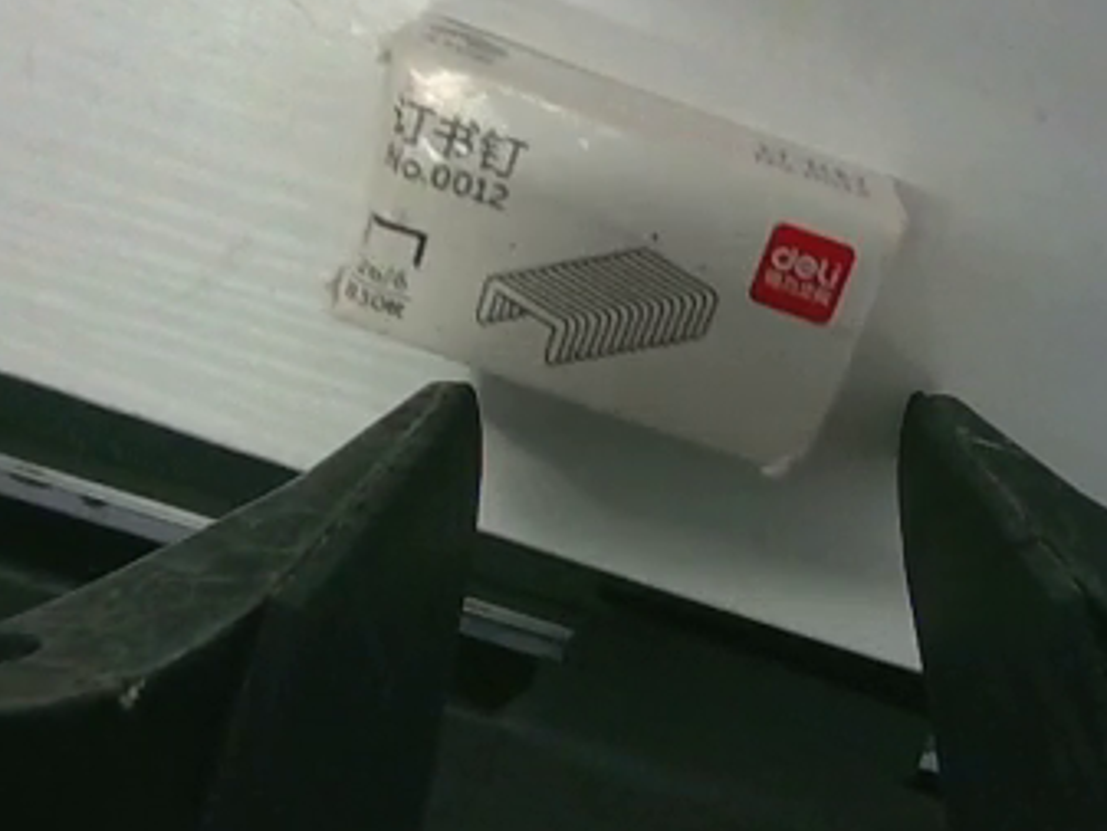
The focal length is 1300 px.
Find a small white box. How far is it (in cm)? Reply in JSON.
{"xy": [599, 241], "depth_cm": 12.4}
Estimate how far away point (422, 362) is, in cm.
15.5
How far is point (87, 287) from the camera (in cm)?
15.5
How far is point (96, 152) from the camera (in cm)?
14.7
